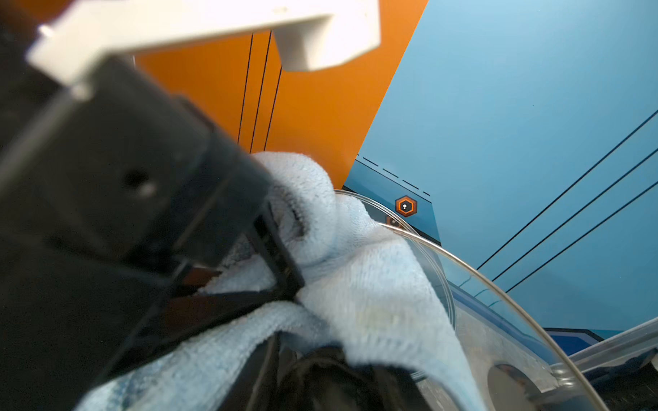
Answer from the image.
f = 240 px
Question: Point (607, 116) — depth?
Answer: approx. 33.6 centimeters

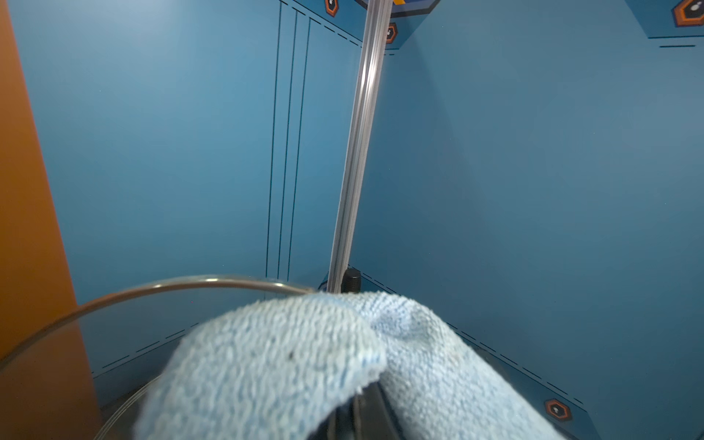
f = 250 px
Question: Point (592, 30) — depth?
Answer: approx. 40.9 centimeters

